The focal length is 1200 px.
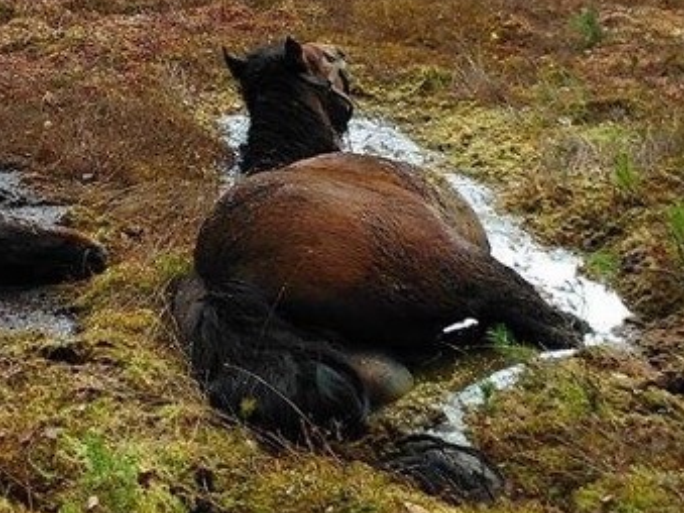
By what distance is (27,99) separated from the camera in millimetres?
8858

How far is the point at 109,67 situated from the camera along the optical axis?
32.0 ft

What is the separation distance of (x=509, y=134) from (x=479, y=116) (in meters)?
0.46

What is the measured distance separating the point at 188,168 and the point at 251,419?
3456mm

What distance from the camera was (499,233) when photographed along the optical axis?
7.15m

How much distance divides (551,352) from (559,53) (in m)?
5.24

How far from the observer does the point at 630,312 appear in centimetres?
625

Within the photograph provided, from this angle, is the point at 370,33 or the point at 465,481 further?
the point at 370,33

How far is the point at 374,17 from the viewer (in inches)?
443

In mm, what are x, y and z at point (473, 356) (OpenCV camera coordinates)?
(584, 445, 5544)

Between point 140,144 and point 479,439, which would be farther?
point 140,144

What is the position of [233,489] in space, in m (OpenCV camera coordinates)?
(-0.40, 0.84, 4.40)

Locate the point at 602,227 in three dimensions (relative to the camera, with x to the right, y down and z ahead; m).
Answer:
(1.49, -0.18, 7.12)

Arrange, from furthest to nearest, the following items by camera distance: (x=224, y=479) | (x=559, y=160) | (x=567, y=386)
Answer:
(x=559, y=160)
(x=567, y=386)
(x=224, y=479)

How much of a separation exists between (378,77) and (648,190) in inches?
122

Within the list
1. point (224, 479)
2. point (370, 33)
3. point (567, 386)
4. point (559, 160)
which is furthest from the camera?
point (370, 33)

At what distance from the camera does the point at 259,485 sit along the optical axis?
4.41 metres

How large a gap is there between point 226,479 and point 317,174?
1654mm

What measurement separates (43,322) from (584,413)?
267cm

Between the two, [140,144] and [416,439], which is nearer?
[416,439]

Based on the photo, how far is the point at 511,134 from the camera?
8.65 m

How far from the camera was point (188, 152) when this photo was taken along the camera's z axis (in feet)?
26.8

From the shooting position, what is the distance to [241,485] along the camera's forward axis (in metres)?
4.41
